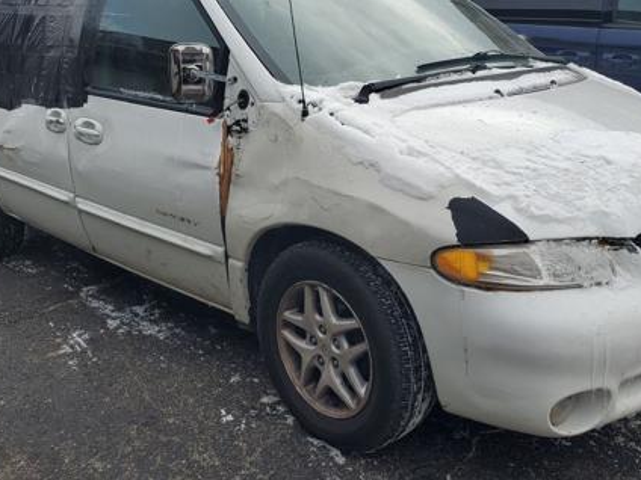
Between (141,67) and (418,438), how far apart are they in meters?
1.90

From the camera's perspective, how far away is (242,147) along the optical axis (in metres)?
2.92

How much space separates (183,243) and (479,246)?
1427 mm

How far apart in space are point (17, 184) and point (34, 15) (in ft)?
2.95

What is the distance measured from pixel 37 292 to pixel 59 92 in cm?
121

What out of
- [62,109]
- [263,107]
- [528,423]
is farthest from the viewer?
[62,109]

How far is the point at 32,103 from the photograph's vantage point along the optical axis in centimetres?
404

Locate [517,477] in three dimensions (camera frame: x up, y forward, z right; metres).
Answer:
(-0.79, 2.63, 0.65)

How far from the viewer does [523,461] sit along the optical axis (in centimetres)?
272

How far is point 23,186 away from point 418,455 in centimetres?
264

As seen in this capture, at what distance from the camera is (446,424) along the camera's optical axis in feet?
9.64

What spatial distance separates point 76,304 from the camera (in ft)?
14.0

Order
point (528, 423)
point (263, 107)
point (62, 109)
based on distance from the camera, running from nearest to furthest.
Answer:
point (528, 423) < point (263, 107) < point (62, 109)

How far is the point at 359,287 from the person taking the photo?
252 centimetres

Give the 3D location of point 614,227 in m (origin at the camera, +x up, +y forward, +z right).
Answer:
(0.04, 2.31, 0.87)

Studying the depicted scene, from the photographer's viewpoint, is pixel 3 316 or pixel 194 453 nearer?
pixel 194 453

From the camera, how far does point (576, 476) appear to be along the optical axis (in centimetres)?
262

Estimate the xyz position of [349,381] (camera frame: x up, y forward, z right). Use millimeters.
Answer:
(-477, 2718, 101)

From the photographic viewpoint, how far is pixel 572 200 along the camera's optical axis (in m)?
2.35

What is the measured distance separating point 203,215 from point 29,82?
1.51 metres

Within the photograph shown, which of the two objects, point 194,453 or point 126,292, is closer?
point 194,453

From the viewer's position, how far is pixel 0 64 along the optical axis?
4.30 meters

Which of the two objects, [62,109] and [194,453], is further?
[62,109]
